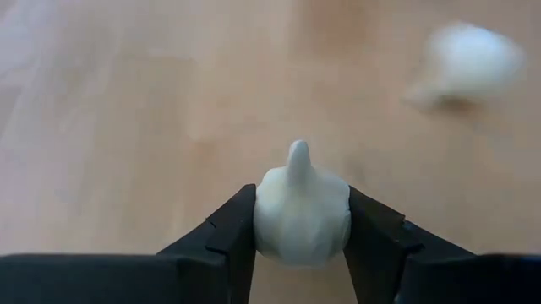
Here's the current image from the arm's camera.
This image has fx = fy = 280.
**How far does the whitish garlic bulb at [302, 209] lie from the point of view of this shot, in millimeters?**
83 mm

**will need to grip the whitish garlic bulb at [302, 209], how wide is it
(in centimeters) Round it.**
4 cm

